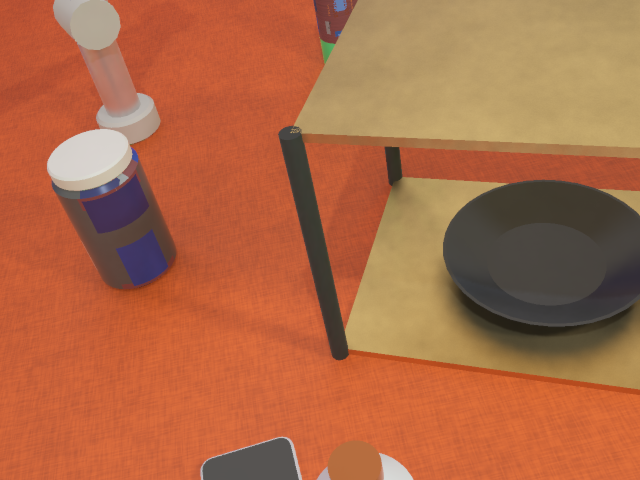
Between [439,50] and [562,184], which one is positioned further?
[562,184]

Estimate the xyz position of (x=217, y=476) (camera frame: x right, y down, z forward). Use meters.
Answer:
(-0.079, 0.181, 0.548)

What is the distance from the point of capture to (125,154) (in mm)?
642

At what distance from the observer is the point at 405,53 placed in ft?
1.676

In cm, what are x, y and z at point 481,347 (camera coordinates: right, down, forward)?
(13.4, 8.9, 59.6)

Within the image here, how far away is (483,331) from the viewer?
607 mm

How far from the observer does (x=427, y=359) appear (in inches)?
23.46

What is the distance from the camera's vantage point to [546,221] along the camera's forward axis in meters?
0.682

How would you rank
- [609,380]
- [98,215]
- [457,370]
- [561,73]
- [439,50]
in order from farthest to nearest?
[98,215] > [457,370] > [609,380] > [439,50] > [561,73]

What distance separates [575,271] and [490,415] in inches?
6.37

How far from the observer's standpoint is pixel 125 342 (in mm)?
673

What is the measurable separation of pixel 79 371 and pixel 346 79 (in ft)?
1.210

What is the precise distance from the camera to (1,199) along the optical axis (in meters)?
0.872

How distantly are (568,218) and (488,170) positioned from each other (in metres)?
0.119

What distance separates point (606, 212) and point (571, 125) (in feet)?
0.880

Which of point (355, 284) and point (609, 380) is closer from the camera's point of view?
point (609, 380)

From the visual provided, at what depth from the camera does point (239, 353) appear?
64.2cm
